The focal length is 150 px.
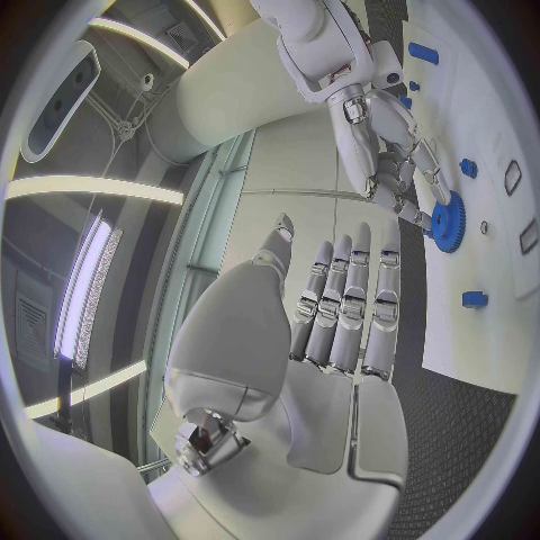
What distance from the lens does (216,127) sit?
4.142 feet

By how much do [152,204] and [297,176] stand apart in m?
1.827

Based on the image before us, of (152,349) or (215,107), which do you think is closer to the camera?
(215,107)

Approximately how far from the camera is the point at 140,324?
4.732 feet

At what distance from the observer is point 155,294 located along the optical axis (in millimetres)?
1460

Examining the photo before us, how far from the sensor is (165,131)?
1.159m

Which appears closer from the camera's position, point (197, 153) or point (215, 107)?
point (215, 107)

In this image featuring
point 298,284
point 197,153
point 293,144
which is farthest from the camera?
point 197,153

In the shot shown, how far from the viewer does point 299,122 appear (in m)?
1.277

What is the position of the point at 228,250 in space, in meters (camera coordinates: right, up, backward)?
(-0.366, 0.156, -1.267)

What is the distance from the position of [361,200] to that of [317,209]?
0.338m

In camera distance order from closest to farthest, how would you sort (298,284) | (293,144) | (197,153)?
(298,284), (293,144), (197,153)

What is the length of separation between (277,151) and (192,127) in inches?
37.11

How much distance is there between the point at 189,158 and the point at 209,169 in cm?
30.8

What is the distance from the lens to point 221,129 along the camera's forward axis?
1297mm

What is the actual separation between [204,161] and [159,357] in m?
2.134

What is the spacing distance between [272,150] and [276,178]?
31.2 cm

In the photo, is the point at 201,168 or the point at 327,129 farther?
the point at 201,168

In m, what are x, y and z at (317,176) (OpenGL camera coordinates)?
(0.373, 0.631, -1.112)

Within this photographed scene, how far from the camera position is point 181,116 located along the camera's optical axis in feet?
3.496

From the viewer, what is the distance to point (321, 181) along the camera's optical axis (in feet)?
3.584

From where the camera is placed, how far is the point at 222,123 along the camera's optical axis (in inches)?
48.15

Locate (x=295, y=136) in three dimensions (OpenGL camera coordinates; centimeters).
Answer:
(23.0, 106.9, -125.8)
